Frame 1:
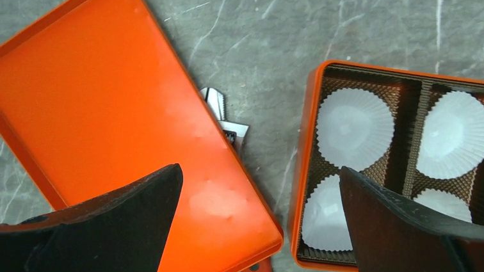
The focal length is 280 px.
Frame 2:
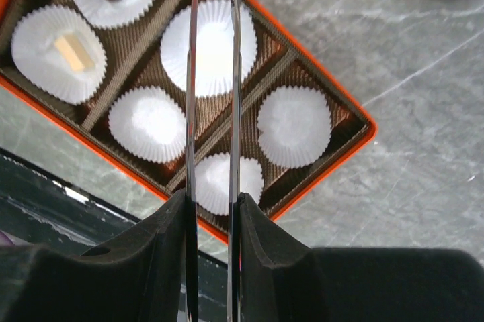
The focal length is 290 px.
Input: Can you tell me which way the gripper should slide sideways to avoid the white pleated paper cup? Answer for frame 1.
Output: left
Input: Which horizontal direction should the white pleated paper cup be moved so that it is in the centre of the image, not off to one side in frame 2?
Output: right
